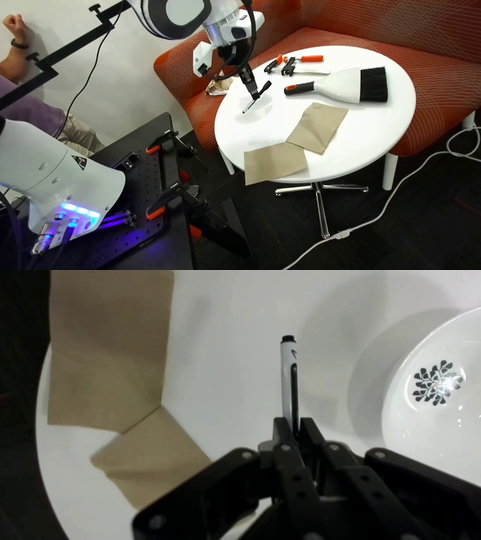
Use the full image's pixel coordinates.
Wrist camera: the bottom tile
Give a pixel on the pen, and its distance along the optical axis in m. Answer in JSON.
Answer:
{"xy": [288, 378], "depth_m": 0.169}

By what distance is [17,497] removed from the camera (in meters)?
1.253

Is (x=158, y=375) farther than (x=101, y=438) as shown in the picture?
No

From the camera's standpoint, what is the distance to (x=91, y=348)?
249mm

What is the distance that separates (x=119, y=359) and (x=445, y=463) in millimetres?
322

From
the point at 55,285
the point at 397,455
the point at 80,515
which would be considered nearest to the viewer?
the point at 397,455

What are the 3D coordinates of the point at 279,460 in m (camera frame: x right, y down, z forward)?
(0.015, 0.023, 0.116)

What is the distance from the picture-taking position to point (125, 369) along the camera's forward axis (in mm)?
255

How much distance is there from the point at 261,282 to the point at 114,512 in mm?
292

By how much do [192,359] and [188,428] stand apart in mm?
70

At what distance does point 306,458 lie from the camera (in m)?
0.148

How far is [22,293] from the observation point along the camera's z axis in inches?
36.02

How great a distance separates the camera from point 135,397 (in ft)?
0.870

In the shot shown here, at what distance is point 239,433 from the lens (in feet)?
0.906

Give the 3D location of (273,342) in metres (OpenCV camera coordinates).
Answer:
(0.027, -0.057, 0.245)

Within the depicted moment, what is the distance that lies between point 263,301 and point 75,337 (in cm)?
17.0

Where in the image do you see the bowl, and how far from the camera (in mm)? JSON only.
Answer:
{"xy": [432, 423], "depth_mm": 258}

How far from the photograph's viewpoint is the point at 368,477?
0.098m

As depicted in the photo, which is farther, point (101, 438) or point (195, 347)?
point (101, 438)
